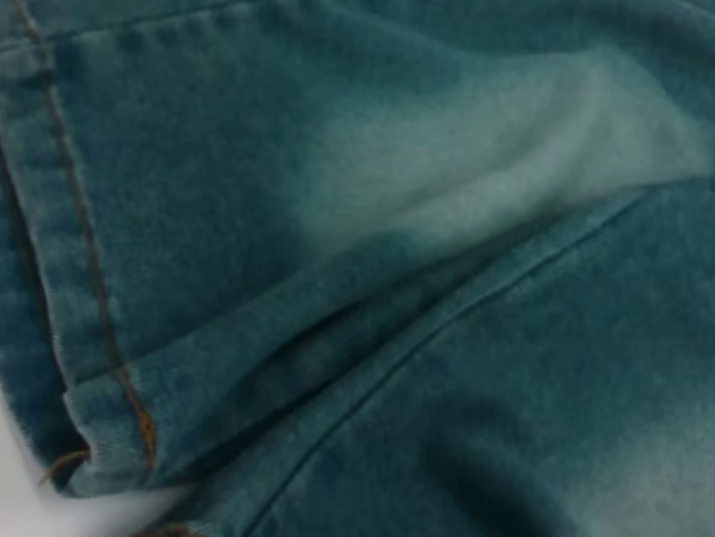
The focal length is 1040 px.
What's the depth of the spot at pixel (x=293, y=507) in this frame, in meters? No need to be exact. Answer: 0.25
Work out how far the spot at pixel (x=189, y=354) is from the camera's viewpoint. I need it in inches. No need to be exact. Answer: 10
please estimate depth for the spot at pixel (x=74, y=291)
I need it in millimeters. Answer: 267
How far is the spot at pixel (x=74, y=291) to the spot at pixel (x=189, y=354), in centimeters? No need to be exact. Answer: 4
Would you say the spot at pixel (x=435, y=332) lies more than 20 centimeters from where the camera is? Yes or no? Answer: yes
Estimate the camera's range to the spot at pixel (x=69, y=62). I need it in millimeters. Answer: 298
